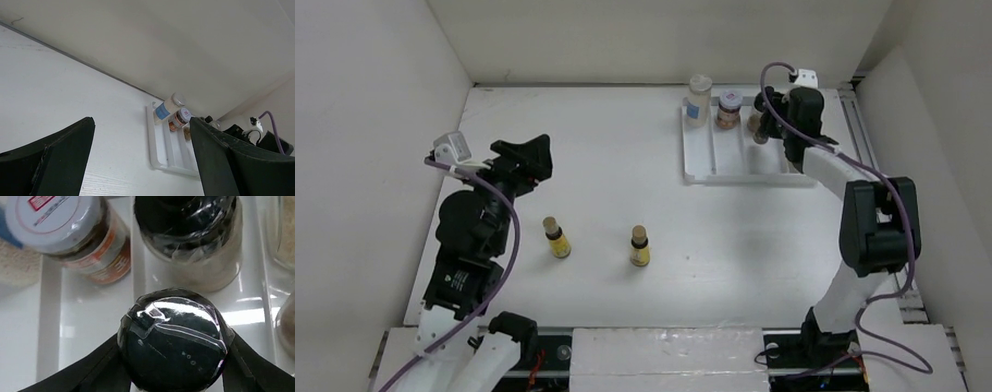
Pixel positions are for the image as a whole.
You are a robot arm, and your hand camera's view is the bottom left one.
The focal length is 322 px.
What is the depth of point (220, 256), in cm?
19.9
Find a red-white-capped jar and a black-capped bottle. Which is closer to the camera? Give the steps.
Red-white-capped jar: pixel (67, 218), depth: about 19.8 cm
Black-capped bottle: pixel (173, 352), depth: about 12.0 cm
Depths: 12.0 < 19.8
Closer to the camera: black-capped bottle
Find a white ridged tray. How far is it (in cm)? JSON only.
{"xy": [90, 325], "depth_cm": 27.9}
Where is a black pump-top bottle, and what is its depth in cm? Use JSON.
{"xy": [185, 210], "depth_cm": 16.4}
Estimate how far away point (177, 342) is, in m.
0.121
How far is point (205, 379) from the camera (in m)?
0.118
